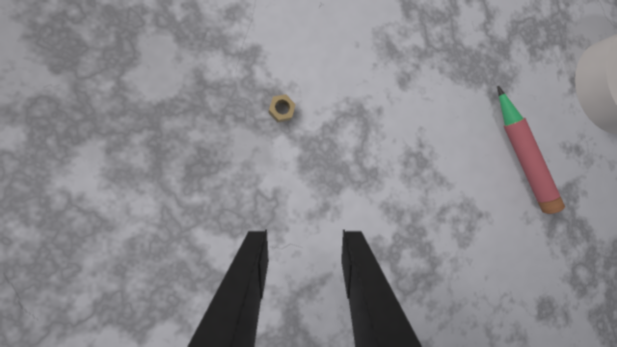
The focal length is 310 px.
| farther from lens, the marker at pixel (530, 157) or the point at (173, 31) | the marker at pixel (530, 157) |
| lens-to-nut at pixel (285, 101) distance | 0.17m |
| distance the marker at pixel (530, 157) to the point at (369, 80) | 0.11m |
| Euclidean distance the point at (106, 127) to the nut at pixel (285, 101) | 0.09m |
